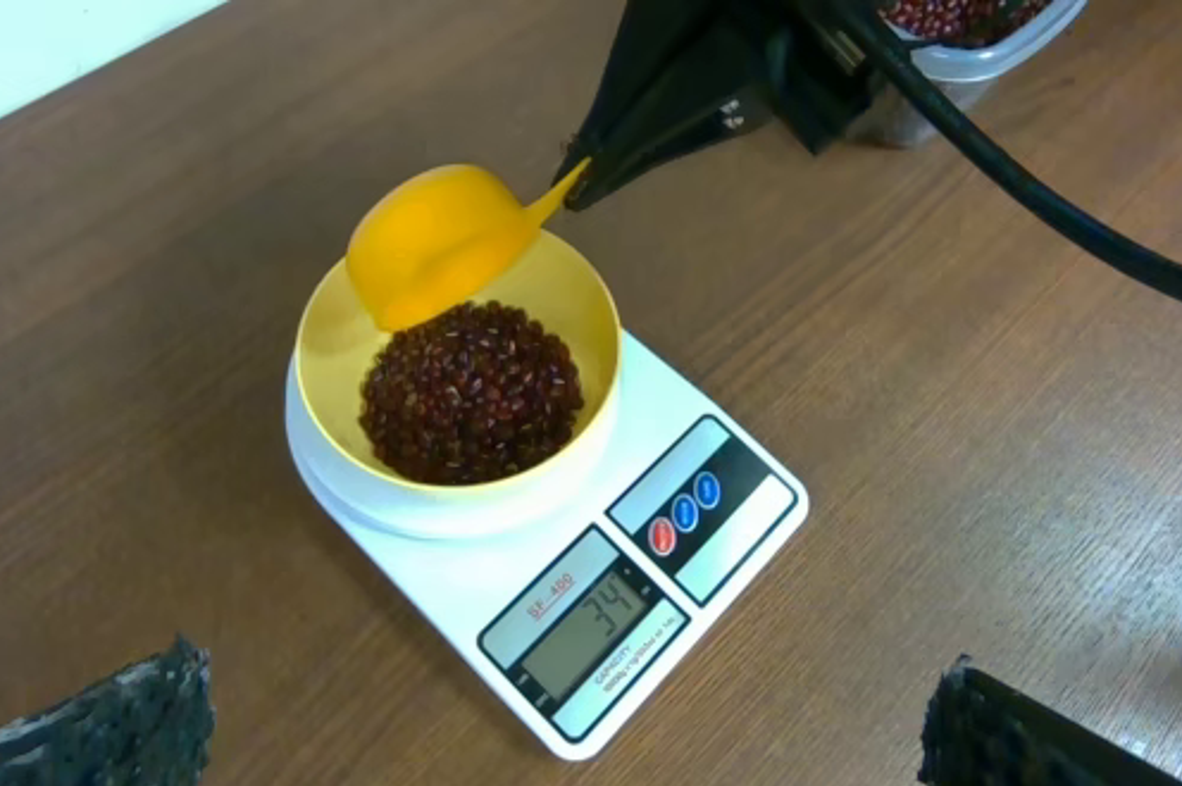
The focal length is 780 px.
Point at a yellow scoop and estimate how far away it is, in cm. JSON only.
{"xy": [449, 229], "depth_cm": 24.5}
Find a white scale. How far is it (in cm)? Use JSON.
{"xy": [575, 599], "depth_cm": 30.9}
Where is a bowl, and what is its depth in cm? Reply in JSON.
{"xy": [549, 284], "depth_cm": 31.9}
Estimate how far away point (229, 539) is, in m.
0.34
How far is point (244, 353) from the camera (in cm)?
37.8
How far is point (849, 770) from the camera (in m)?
0.30
